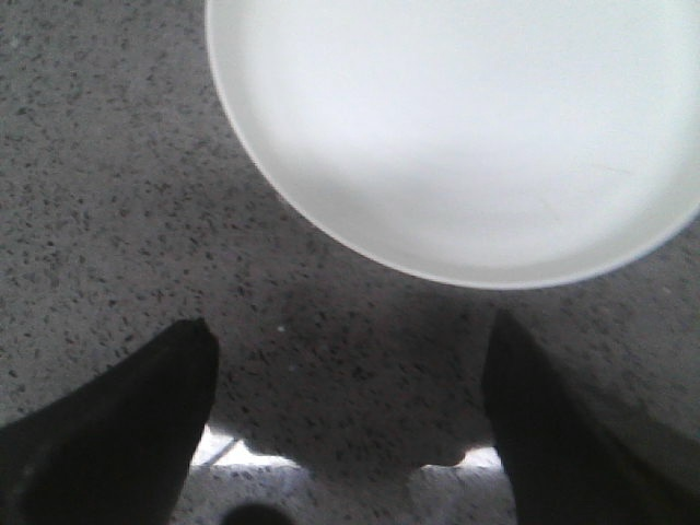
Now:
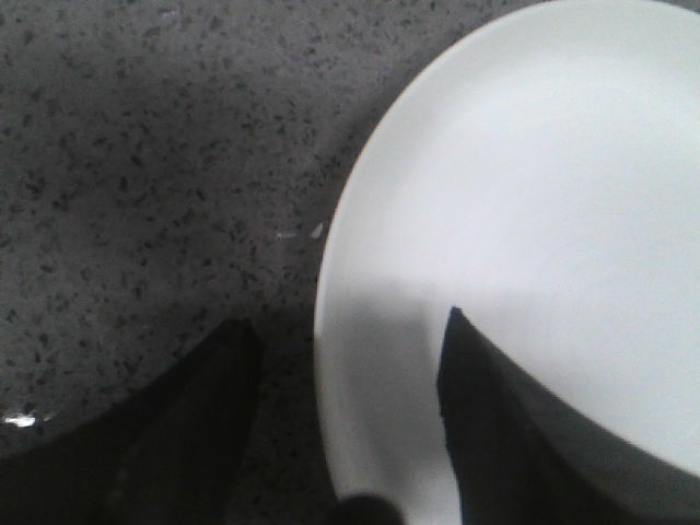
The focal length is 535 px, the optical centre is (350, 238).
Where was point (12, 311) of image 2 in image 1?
[59, 61]
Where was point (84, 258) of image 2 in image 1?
[96, 29]
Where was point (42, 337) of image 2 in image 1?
[76, 73]
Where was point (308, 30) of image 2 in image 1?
out of view
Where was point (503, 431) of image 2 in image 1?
on the gripper
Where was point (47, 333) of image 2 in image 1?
[78, 71]
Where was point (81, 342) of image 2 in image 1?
[97, 75]
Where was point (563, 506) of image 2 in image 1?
on the gripper
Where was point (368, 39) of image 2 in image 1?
out of view
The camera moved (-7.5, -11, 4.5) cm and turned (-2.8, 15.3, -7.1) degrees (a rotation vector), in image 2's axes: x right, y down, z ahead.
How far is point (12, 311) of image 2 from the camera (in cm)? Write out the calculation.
In image 1: (59, 61)
Lens distortion: small
Corrected for the turn = (59, 61) rotated by (2.8, -15.3, 7.1) degrees = (-139, -63)
Shift in y = -63 - 311 = -374 px
Pixels from centre = -63 - 238 = -301 px
Depth = (focal length * move down - pixels from centre * move ahead) / shift = (535 * (-11) - (-301) * 4.5) / (-374) = (-5885 - (-1354.5)) / (-374) = -4530.5 / (-374) = 12.1 cm
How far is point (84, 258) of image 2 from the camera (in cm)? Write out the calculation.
In image 1: (96, 29)
Lens distortion: small
Corrected for the turn = (96, 29) rotated by (2.8, -15.3, 7.1) degrees = (-81, -91)
Shift in y = -91 - 258 = -349 px
Pixels from centre = -91 - 238 = -329 px
Depth = (focal length * move down - pixels from centre * move ahead) / shift = (535 * (-11) - (-329) * 4.5) / (-349) = (-5885 - (-1480.5)) / (-349) = -4404.5 / (-349) = 12.6 cm
